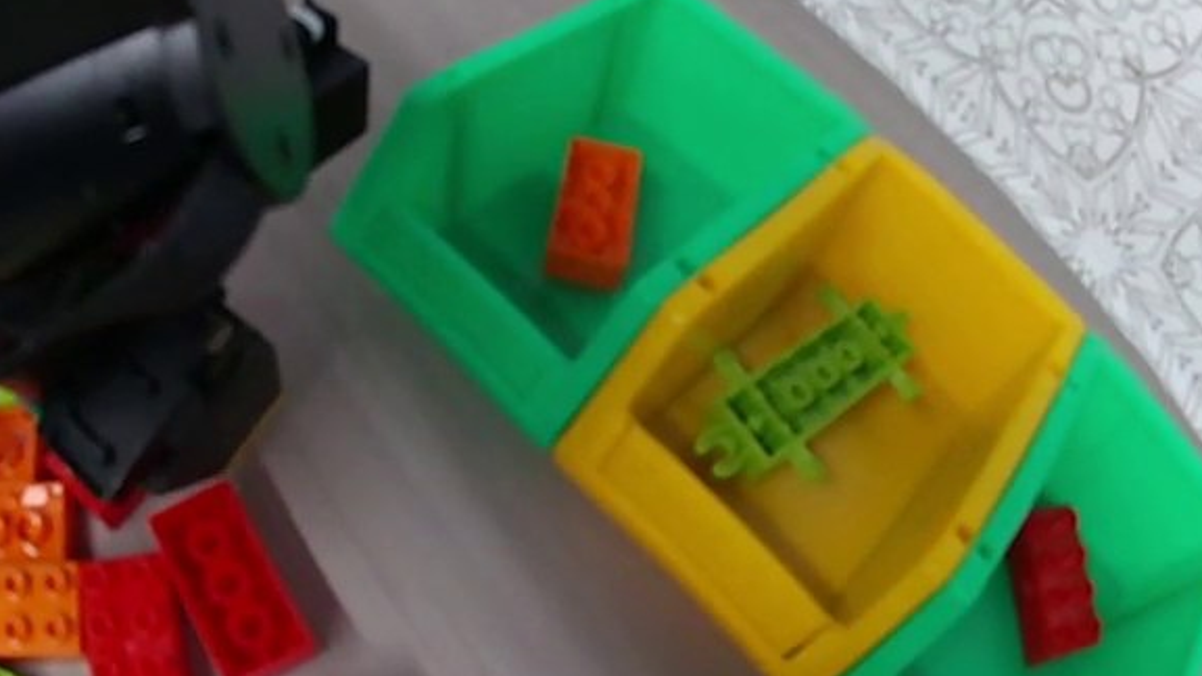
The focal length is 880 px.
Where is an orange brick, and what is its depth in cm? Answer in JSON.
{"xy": [591, 238], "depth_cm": 34.5}
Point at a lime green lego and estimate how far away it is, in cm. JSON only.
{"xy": [760, 428], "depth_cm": 30.9}
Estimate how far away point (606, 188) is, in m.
0.364
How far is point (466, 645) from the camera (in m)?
0.284
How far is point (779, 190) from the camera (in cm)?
29.7
